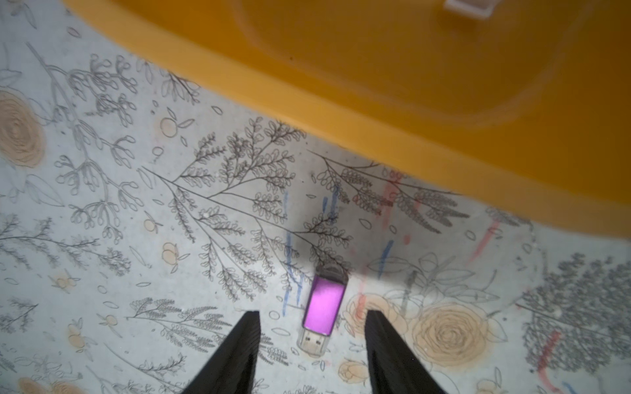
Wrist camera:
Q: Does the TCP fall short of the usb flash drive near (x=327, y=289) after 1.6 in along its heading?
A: No
